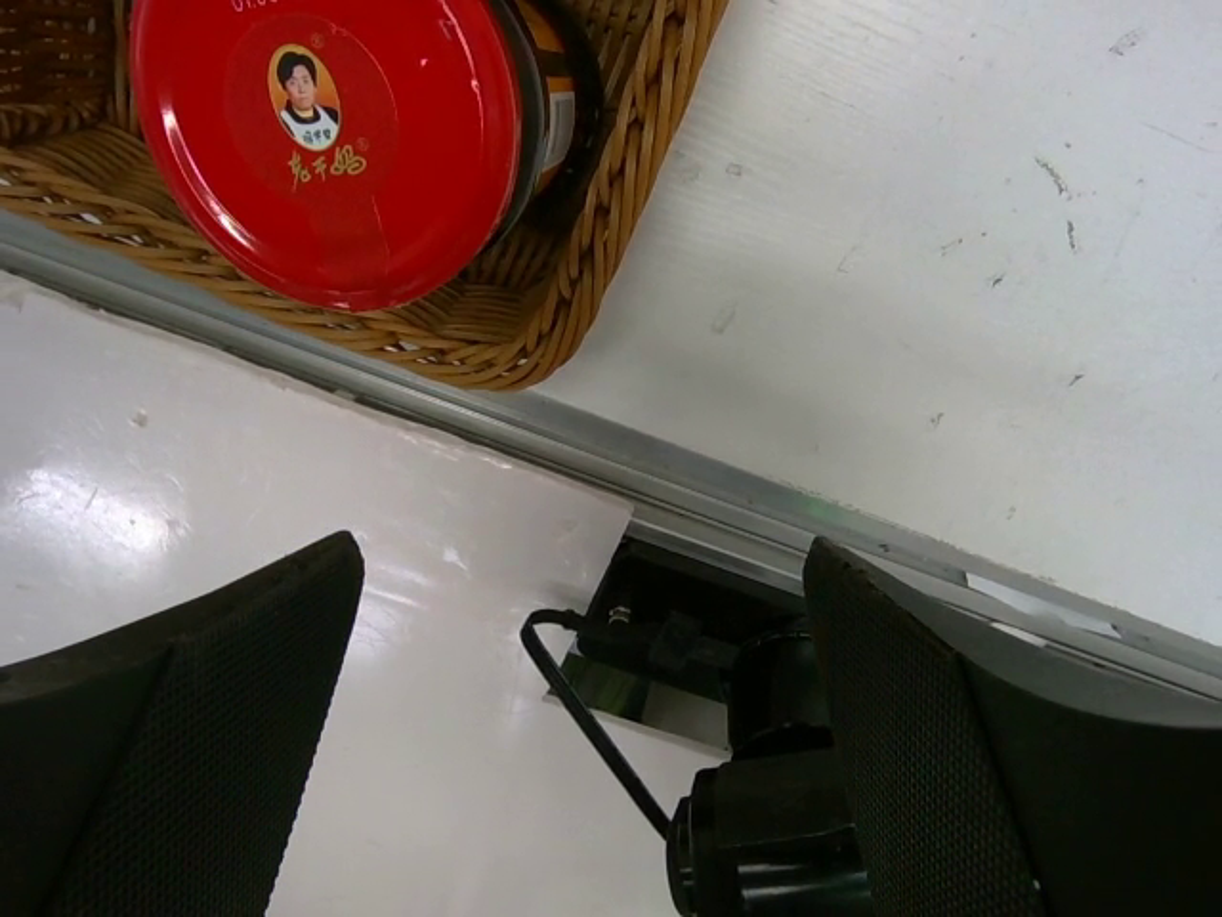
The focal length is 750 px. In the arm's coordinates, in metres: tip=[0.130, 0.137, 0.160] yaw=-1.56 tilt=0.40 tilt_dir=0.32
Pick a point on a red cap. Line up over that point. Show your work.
Red cap: pixel (337, 138)
Where the gripper would land: (647, 317)
Error right in the image ≈ -0.040 m
Error up in the image ≈ 0.075 m
Image right, in the arm's axes = (cos(yaw), sin(yaw)) = (cos(-1.56), sin(-1.56)) = (0.011, -1.000)
Image up, in the arm's axes = (-sin(yaw), cos(yaw)) = (1.000, 0.011)
Move = error right * image right + error up * image up = -0.040 * (0.011, -1.000) + 0.075 * (1.000, 0.011) = (0.075, 0.041) m
New position = tip + move = (0.130, 0.137) + (0.075, 0.041) = (0.205, 0.178) m
Length of the move = sqrt(0.075^2 + 0.041^2) = 0.085 m
Lined up already (within 0.02 m)? 0.085 >= 0.02, so no
